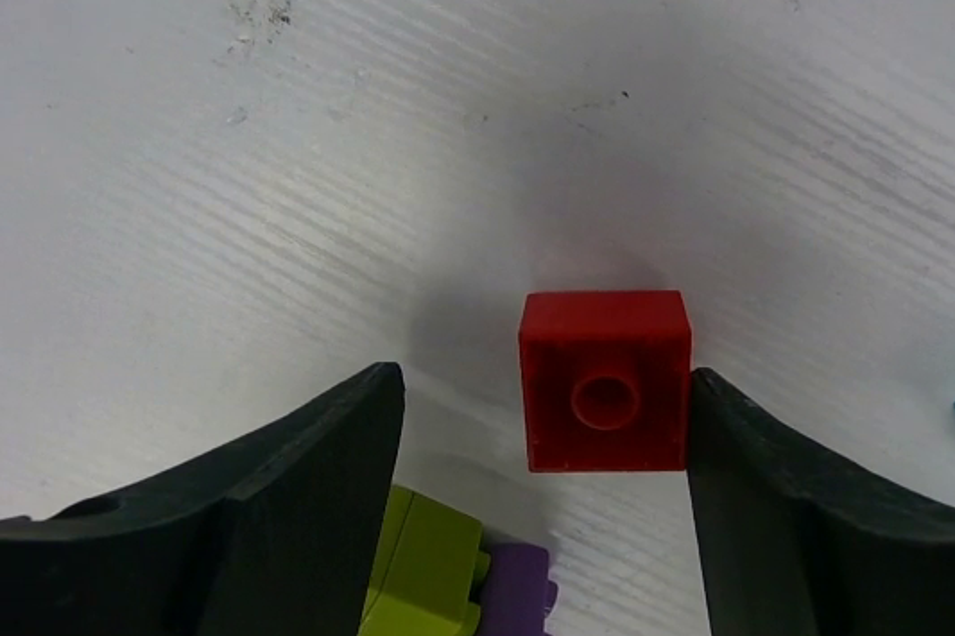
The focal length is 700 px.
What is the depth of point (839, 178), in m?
0.135
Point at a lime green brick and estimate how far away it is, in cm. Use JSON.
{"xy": [420, 611], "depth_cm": 14.6}
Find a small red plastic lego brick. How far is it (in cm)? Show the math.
Position in the image: (608, 353)
Opposite edges: (605, 292), (605, 470)
Apparent span = 470 - 292 = 178 px
Real span ~ 3.5 cm
Depth = focal length * real span / apparent span = 700 * 3.5 / 178 = 13.8 cm
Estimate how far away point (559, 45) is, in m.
0.127
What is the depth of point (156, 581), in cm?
6.2
